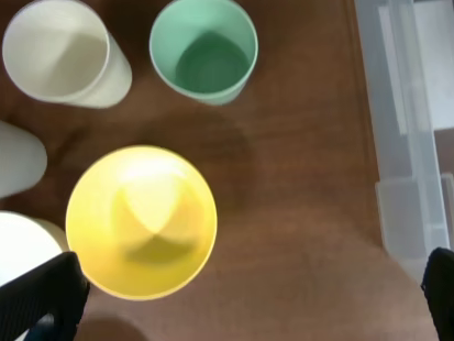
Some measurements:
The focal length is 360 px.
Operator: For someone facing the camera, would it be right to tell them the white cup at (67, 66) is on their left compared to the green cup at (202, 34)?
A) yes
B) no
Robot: B
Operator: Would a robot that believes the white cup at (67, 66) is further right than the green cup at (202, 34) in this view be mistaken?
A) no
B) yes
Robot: B
